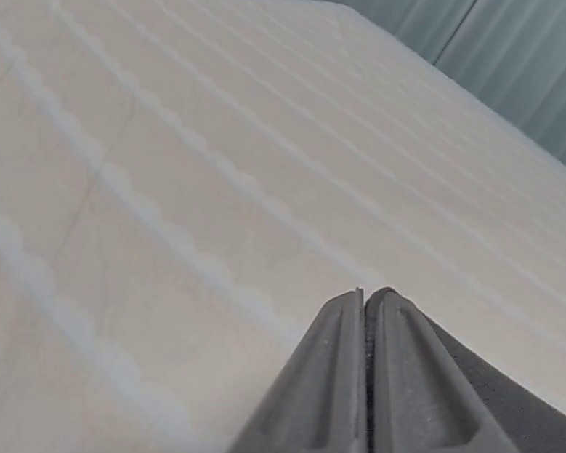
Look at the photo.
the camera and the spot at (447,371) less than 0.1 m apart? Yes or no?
Yes
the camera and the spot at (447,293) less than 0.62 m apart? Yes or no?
Yes
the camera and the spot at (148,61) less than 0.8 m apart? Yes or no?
Yes
